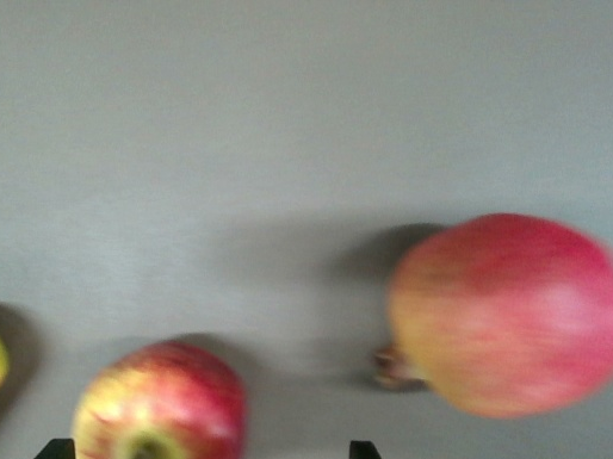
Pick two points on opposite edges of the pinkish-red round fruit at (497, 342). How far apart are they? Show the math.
Real size ≈ 7.2 cm
Endpoints: (497, 214), (497, 417)
Apparent size = 417 − 214 = 203 px
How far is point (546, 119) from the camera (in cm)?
20.5
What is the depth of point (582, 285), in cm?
14.2
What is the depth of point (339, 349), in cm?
21.8
